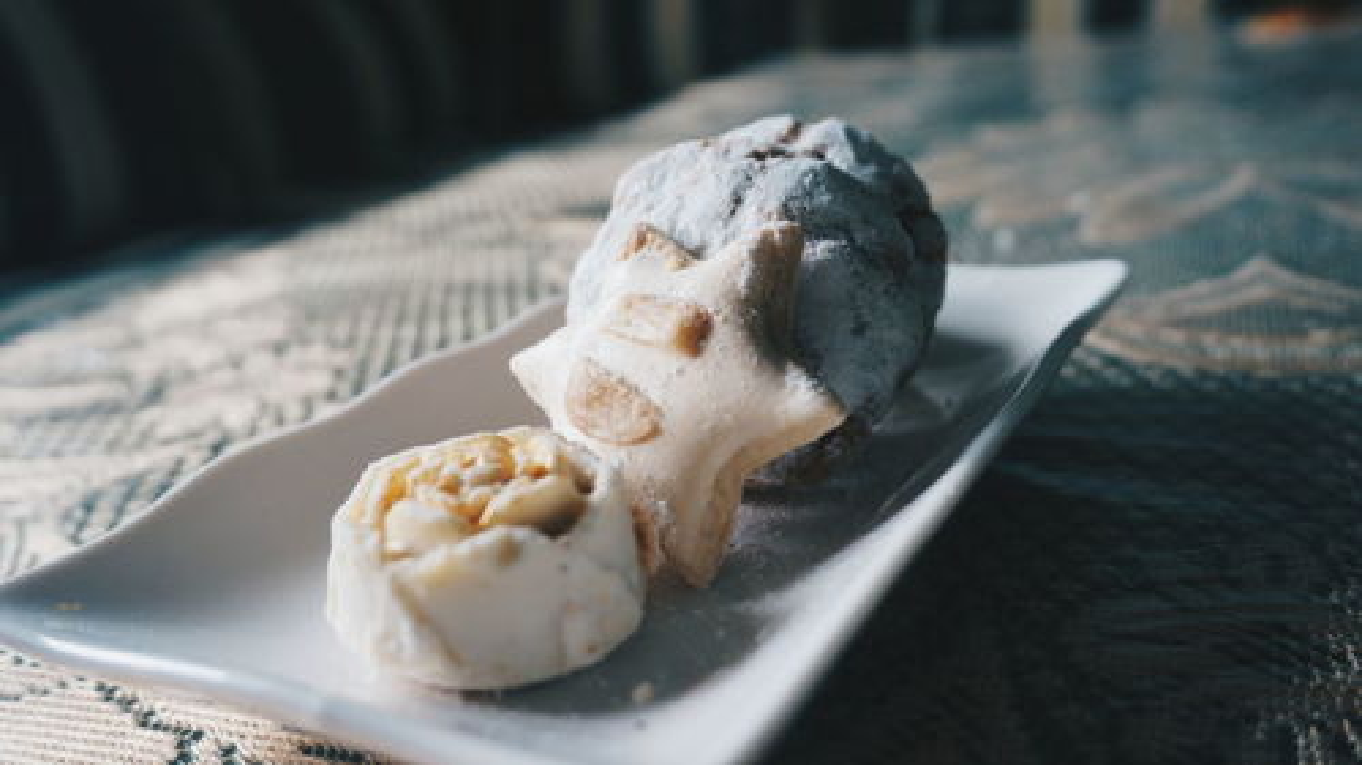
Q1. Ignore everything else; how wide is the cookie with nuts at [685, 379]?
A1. 40mm.

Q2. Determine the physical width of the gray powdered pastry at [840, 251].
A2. 47mm.

